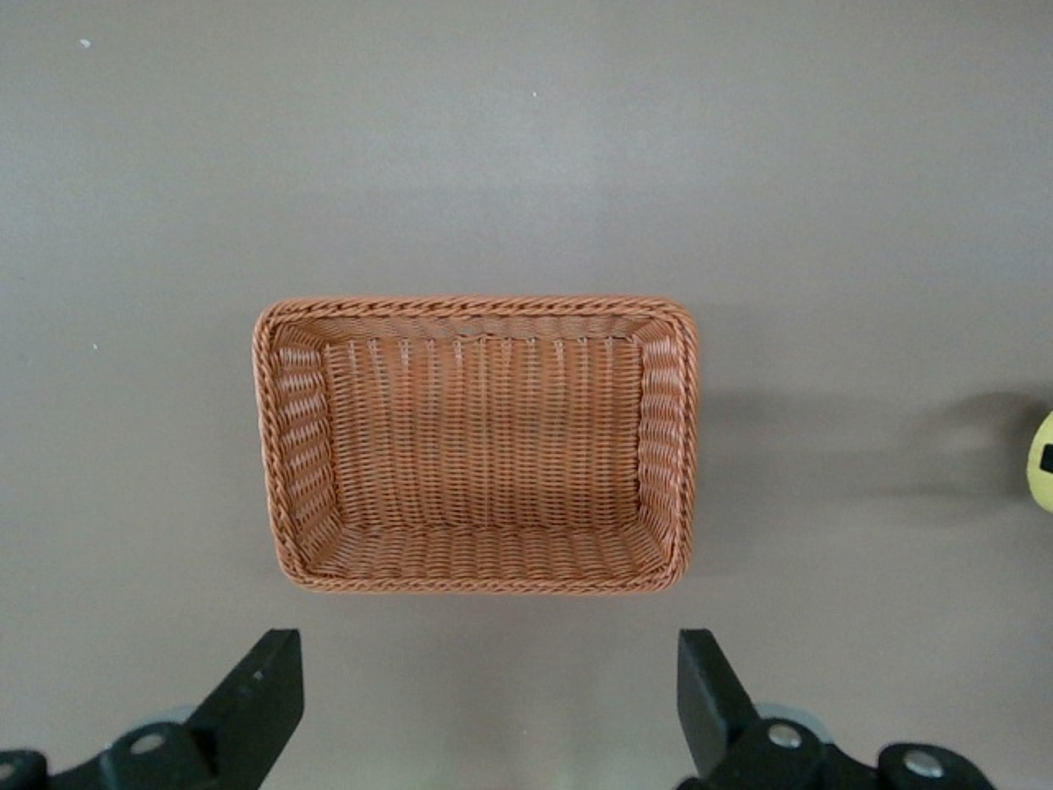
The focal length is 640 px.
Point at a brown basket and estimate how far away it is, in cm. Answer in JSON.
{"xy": [463, 443], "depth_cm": 55.8}
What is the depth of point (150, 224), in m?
0.53
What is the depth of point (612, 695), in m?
0.61
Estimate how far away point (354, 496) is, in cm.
56.9
